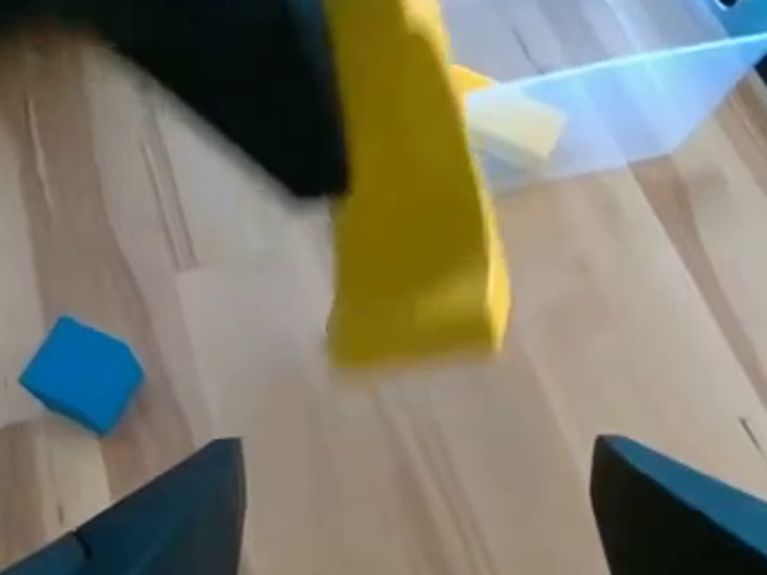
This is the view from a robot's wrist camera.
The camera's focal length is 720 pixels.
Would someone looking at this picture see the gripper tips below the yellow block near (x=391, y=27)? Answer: yes
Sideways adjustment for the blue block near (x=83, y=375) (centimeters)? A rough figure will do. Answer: left: 11
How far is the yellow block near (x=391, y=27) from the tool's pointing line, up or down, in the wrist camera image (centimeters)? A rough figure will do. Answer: up: 6
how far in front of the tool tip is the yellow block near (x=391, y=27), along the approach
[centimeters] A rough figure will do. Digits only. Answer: 4
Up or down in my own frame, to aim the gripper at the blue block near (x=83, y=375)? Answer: down
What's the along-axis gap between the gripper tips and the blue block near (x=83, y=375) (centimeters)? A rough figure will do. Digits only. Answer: 15
